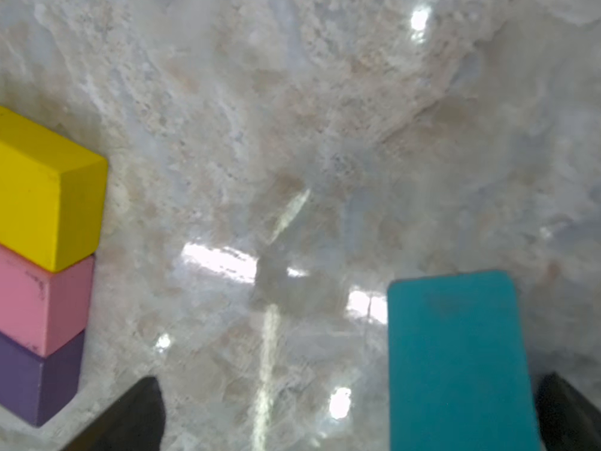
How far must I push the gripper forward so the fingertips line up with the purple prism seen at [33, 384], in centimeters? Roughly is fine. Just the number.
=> 2
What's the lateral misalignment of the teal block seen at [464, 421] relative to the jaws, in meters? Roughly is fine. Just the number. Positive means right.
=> 0.02
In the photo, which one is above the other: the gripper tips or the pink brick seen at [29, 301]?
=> the pink brick seen at [29, 301]
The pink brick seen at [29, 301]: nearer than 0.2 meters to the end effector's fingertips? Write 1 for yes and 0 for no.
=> 1
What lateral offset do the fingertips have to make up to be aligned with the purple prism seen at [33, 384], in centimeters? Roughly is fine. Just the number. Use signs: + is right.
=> -10
